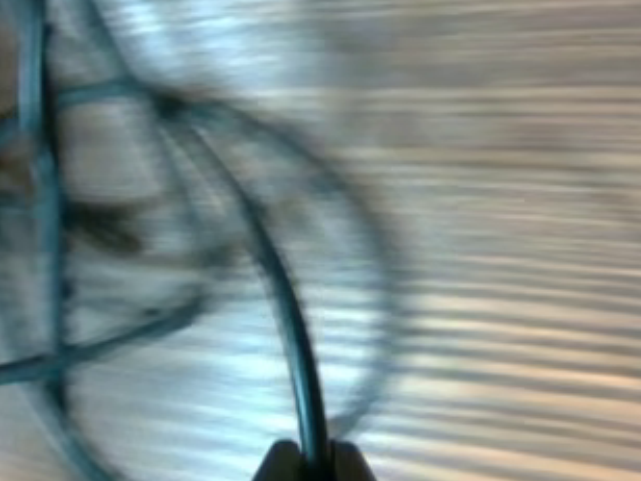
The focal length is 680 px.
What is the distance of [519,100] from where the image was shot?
0.430 ft

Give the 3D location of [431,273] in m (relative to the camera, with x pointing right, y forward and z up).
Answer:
(0.025, 0.152, -0.007)

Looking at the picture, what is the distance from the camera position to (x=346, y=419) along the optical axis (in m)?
0.175

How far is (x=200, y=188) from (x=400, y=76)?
0.057 meters

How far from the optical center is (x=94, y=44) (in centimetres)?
16.0

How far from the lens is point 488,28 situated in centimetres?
12.8

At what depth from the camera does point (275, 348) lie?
6.88 inches

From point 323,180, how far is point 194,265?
0.044 m

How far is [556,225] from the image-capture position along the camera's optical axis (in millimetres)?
138

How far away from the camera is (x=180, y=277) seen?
0.177m

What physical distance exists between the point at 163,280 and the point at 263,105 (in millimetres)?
58

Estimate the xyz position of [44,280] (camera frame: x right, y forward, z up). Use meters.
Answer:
(-0.080, 0.195, -0.011)

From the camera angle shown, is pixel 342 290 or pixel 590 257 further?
pixel 342 290

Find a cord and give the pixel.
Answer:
(292, 323)

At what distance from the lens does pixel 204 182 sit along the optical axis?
0.537 feet

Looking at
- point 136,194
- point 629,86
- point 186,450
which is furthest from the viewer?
point 186,450

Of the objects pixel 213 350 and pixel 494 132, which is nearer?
pixel 494 132

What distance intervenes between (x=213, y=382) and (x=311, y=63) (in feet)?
0.303
